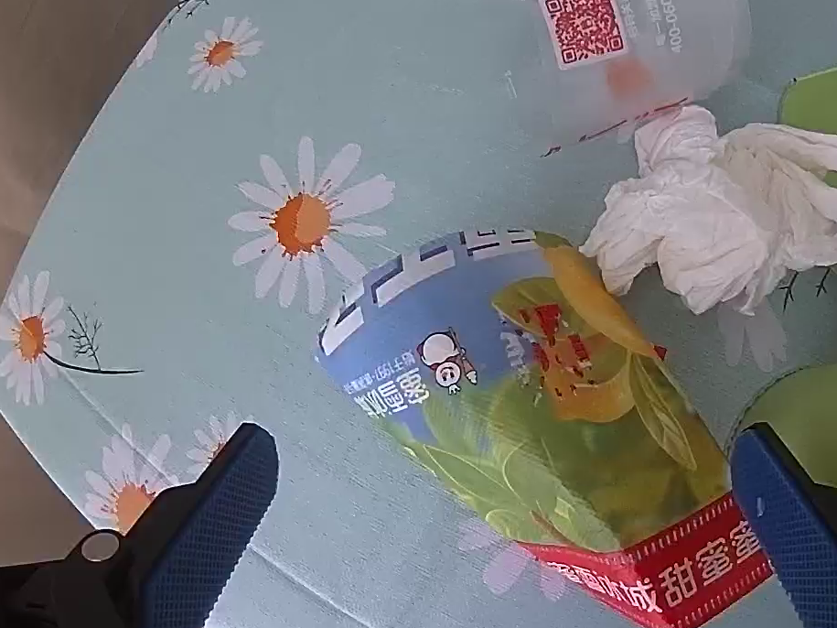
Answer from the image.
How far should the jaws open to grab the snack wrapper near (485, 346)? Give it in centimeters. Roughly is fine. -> Around 7 cm, I'd say.
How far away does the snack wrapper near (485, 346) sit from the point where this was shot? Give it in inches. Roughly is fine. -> The camera is 5 in from the snack wrapper near (485, 346).
